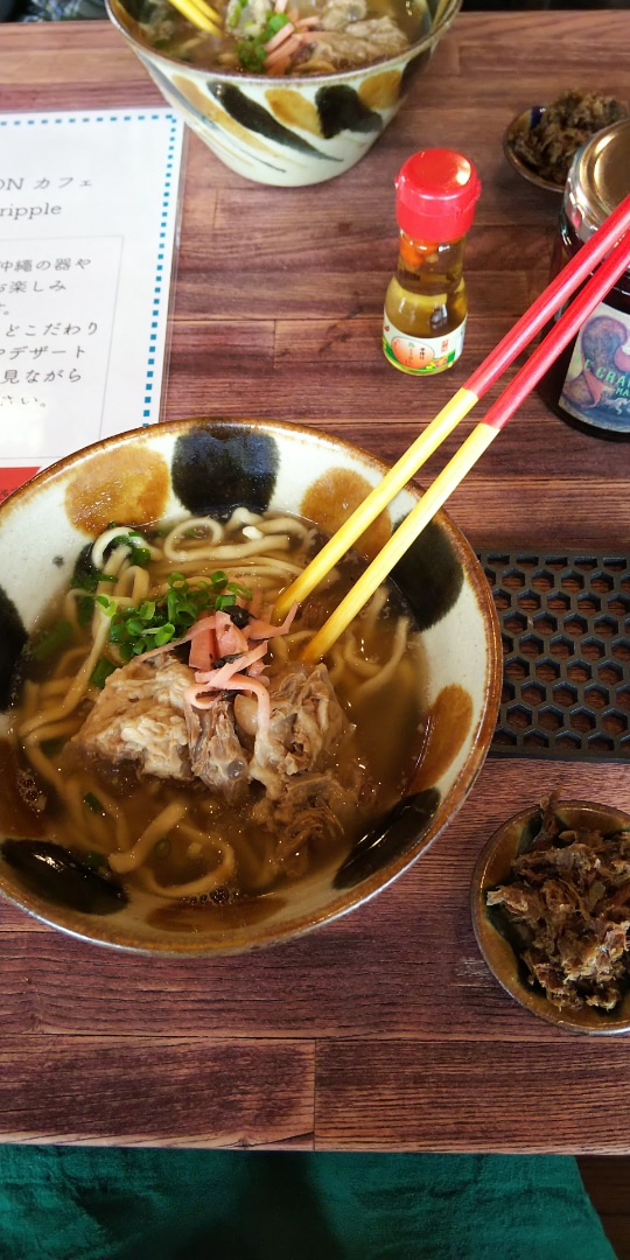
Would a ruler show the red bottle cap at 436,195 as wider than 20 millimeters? yes
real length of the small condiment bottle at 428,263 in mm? ~100 millimeters
